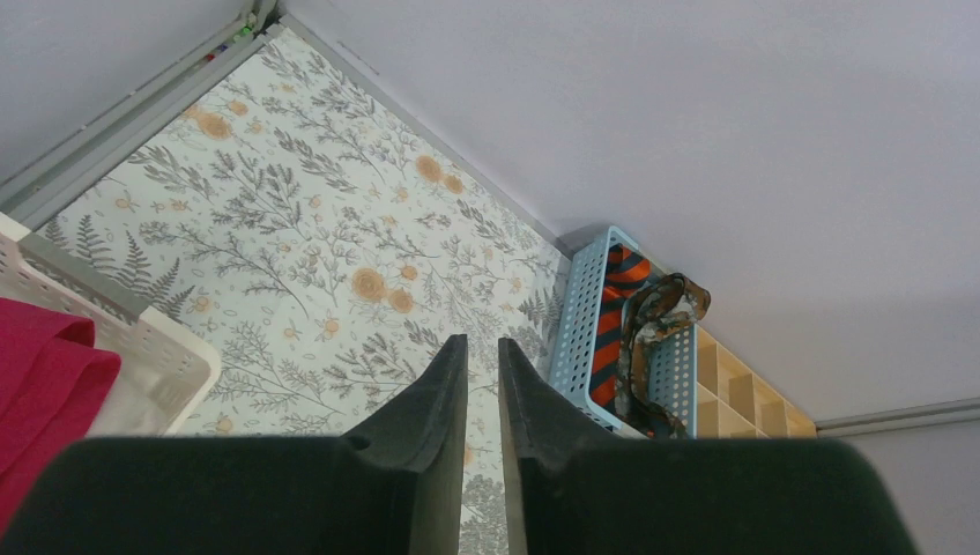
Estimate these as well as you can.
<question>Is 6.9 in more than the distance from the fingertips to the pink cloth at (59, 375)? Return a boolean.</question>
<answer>false</answer>
